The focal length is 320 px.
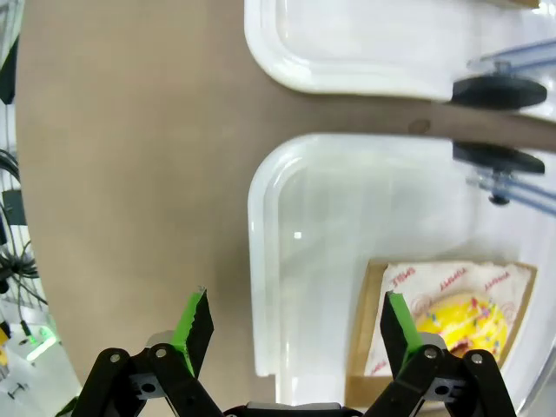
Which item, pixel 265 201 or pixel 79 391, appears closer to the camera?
pixel 265 201

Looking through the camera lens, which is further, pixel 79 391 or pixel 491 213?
pixel 79 391

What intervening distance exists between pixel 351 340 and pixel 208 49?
0.805 ft

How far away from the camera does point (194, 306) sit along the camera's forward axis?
123mm

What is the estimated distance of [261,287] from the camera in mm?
209

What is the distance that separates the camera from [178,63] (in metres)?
0.201

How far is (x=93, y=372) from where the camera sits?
0.079 metres

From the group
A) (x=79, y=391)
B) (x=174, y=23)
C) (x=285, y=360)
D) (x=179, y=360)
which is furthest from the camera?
(x=79, y=391)

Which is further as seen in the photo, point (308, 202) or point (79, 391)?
point (79, 391)

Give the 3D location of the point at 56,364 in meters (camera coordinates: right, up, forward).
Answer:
(-0.407, -0.270, 0.418)

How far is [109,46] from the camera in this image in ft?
0.654

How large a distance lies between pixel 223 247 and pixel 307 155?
96 mm

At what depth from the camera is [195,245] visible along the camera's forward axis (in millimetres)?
234

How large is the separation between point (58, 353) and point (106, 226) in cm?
40.9

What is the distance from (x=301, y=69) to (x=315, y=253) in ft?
0.407

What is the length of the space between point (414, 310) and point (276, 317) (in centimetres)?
10.9

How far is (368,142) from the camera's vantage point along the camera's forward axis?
0.594ft

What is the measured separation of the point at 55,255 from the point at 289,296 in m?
0.230

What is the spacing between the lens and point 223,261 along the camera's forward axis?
0.235 meters

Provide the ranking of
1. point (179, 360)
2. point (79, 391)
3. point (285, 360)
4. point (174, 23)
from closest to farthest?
point (179, 360) → point (174, 23) → point (285, 360) → point (79, 391)

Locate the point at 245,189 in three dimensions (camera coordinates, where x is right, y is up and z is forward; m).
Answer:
(-0.026, 0.017, 0.220)

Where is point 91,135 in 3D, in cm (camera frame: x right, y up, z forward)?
(-15.5, 6.4, 21.9)

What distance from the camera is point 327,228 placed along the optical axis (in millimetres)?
217
